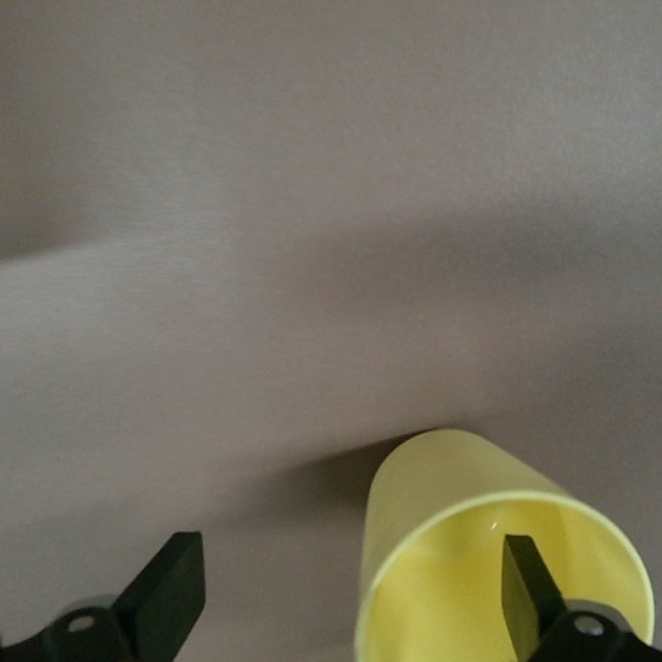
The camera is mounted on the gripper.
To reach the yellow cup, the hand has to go right.
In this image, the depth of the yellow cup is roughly 14 cm.
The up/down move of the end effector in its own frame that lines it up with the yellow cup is 3 cm up.
